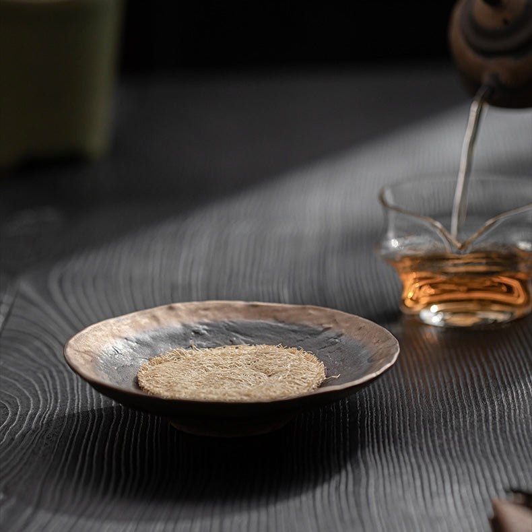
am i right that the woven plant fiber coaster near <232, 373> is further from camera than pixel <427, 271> no
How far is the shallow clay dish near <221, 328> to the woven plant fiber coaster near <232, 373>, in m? roughly 0.062 metres
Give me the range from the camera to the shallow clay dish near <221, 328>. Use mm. roughly 615 millimetres
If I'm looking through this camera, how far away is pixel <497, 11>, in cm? roughly 68.4 centimetres
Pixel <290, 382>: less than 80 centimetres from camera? yes
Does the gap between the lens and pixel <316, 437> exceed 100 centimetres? no
